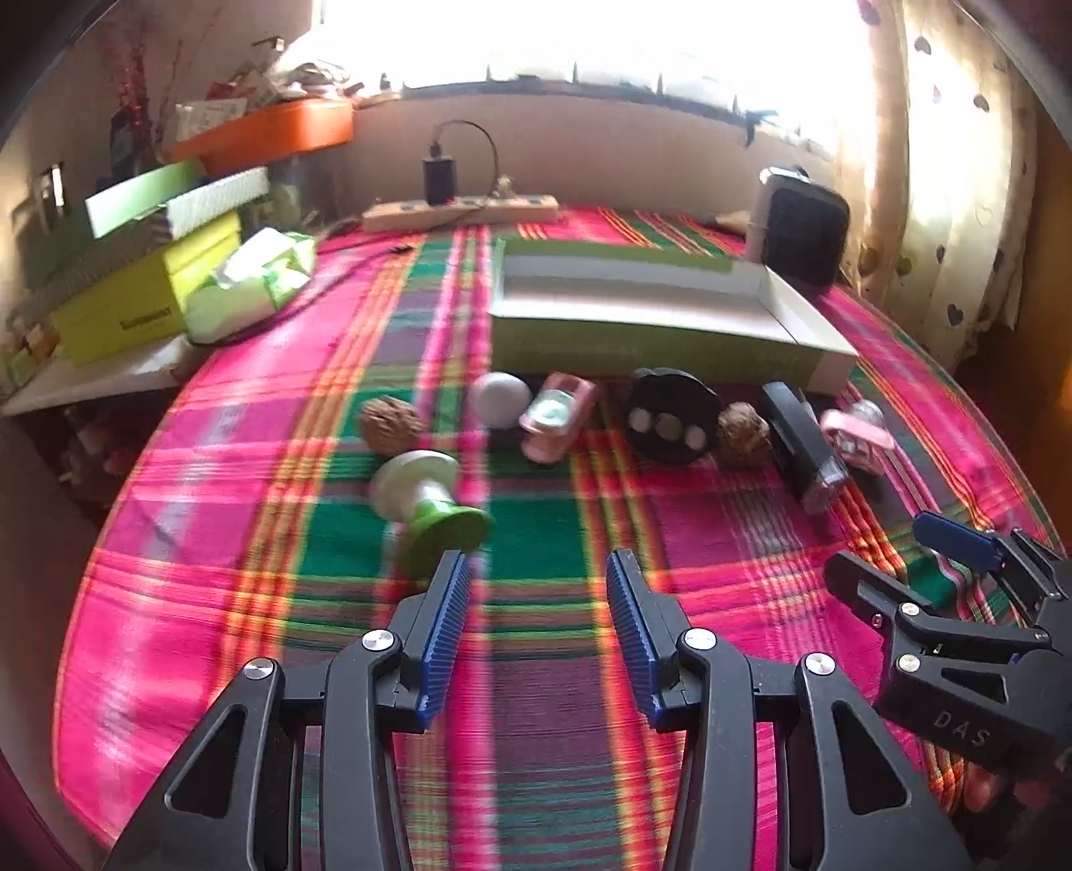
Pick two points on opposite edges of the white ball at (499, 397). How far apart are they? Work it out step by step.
Real size: about 2.5 cm
Opposite edges: (483, 423), (513, 375)
Size in the image = sqrt((513 - 483)^2 + (423 - 375)^2) = 57 px
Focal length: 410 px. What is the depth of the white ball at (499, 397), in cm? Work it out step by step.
Distance from the camera = focal length * real size / size in the image = 410 * 2.5 / 57 = 18.0 cm
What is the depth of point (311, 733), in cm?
9.3
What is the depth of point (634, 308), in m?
0.290
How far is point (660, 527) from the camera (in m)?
0.160
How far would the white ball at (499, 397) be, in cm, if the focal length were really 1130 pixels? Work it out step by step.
Distance from the camera = focal length * real size / size in the image = 1130 * 2.5 / 57 = 49.6 cm
